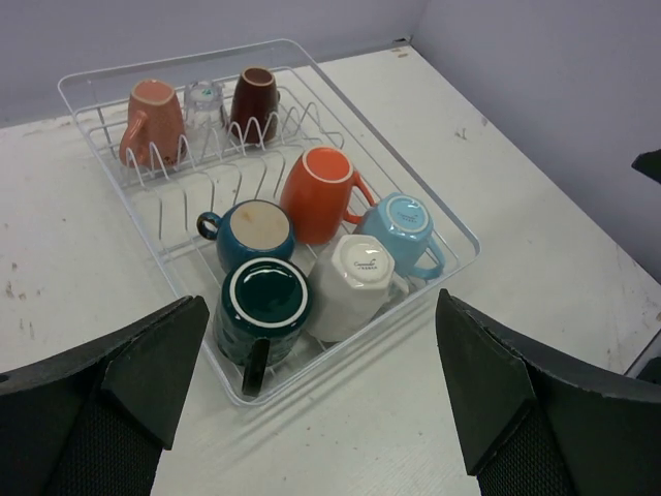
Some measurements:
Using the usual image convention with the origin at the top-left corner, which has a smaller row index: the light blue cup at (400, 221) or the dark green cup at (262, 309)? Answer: the light blue cup
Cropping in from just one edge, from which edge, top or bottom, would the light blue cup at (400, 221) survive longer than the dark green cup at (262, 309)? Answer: bottom
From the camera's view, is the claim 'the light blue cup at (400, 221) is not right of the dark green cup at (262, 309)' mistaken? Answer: yes
